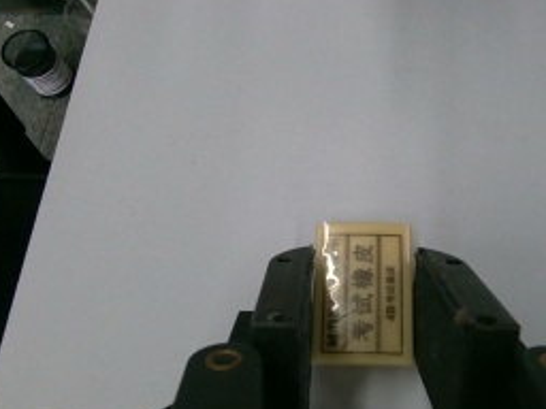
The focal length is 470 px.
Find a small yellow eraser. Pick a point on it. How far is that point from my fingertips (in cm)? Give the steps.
Where the fingertips would meet: pixel (353, 278), depth ≈ 11.2 cm
Small yellow eraser: pixel (363, 258), depth ≈ 9.1 cm
Forward = object depth − fingertip depth = 9.1 − 11.2 = -2.1 cm
Right of the fingertips ≈ 0.0 cm
Down from the fingertips ≈ -0.5 cm
Total distance = √(forward² + right² + down²) = √((-2.1)² + 0.0² + (-0.5)²) = 2.2 cm
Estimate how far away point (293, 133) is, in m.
0.133
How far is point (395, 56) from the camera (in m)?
0.138
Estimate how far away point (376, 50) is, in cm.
14.0
